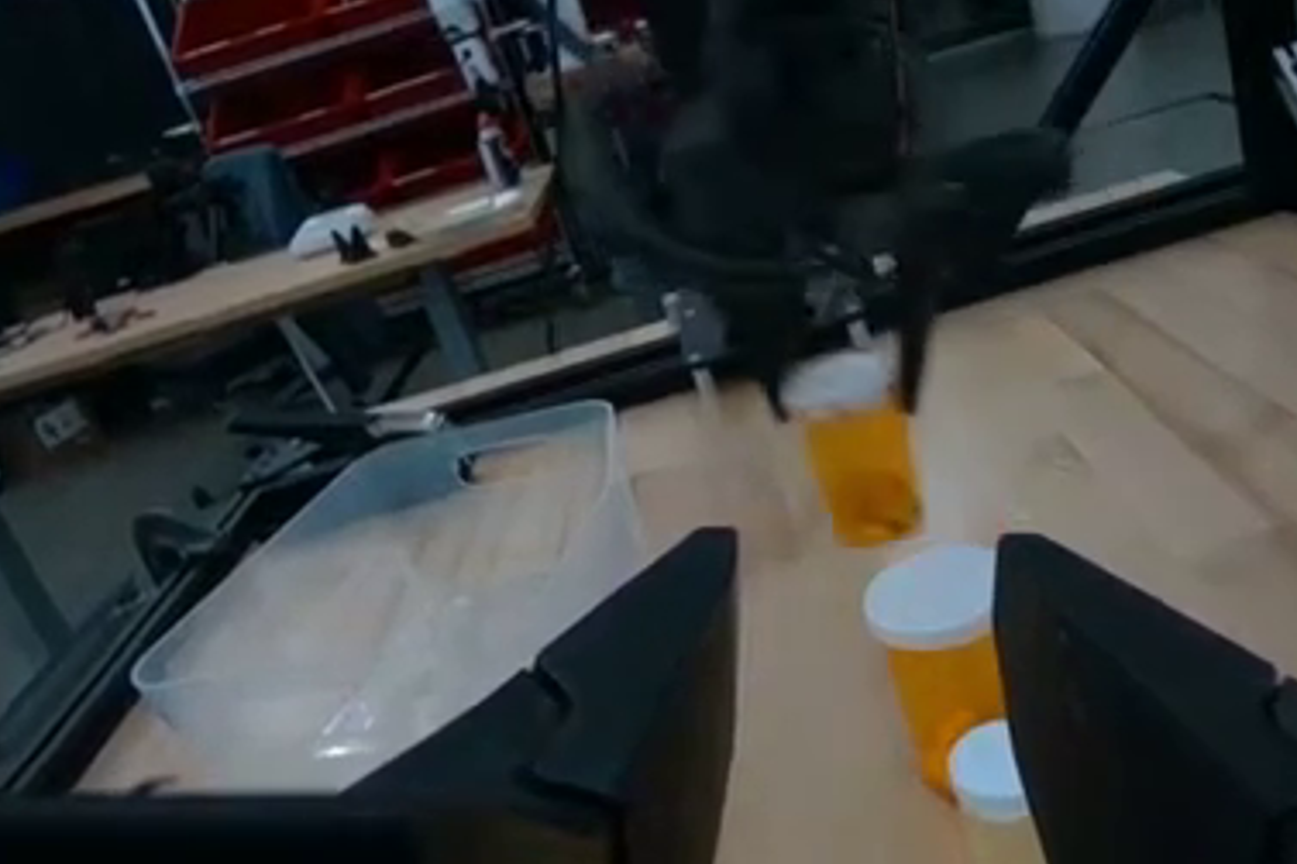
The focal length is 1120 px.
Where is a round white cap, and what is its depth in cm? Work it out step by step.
Position in the image: (978, 765)
Opposite edges: (973, 730), (996, 820)
Apparent size = √((996 - 973)² + (820 - 730)²) = 93 px
True size ≈ 2.4 cm
Distance from the camera = focal length × true size / apparent size = 1120 × 2.4 / 93 = 28.9 cm
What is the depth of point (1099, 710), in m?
0.080
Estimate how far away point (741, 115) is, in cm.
33.7
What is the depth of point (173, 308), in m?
2.160
